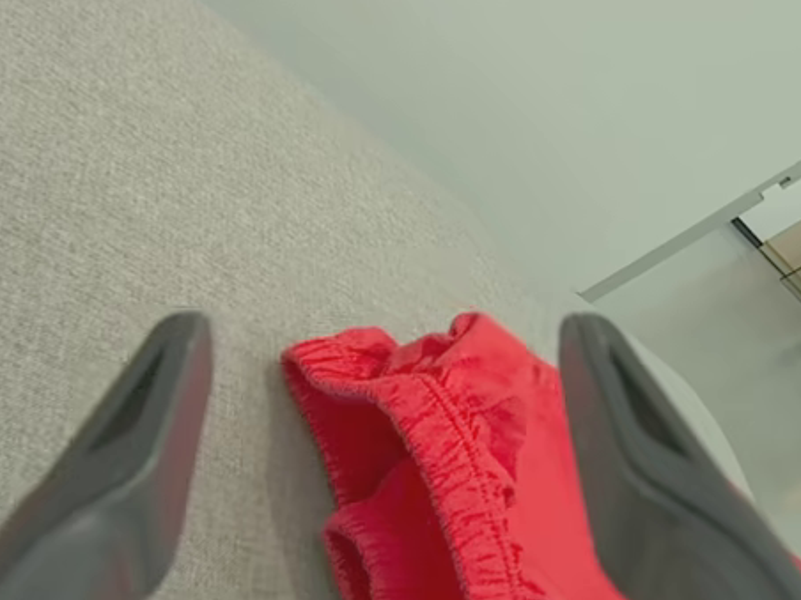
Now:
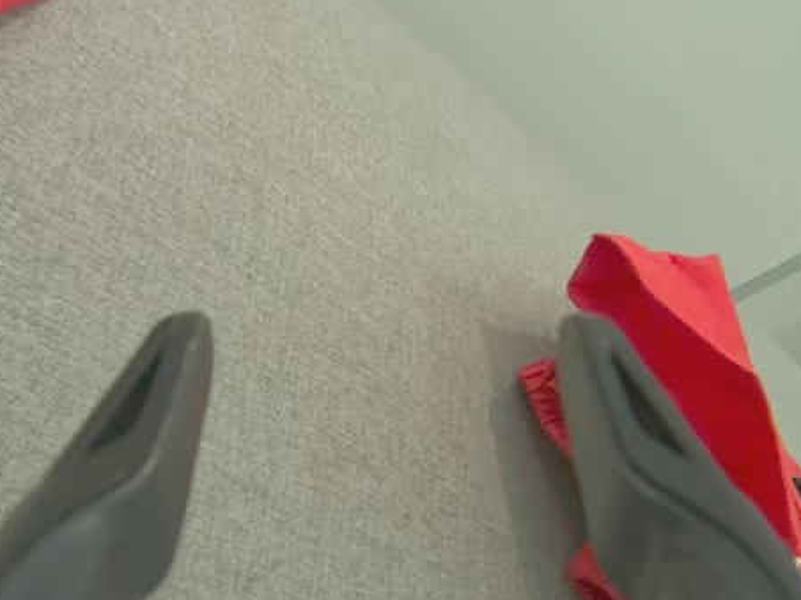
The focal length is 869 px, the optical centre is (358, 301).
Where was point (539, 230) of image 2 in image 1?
[383, 251]
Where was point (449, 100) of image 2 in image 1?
[283, 113]
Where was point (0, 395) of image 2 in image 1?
out of view
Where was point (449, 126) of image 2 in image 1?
[281, 143]
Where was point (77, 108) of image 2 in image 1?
out of view
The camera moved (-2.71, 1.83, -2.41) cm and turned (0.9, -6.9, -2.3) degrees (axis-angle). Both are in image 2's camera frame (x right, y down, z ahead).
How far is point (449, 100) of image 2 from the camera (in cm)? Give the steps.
Match in image 1: (283, 113)
Lens distortion: small
With the camera's turn undone = (283, 113) rotated by (-0.9, 6.9, 2.3) degrees = (395, 127)
Shift in x = 395 − 449 = -54 px
Pixels from centre = 395 − 358 = 37 px
Depth = (focal length × move right − pixels from centre × move ahead) ÷ shift = (869 × (-2.71) − 37 × (-2.41)) ÷ (-54) = (-2354.99 − (-89.17)) ÷ (-54) = -2265.82 ÷ (-54) = 42.0 cm
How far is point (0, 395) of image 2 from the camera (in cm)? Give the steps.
Match in image 1: out of view, so can't triangulate
Depth by eye ≈ 18.0 cm
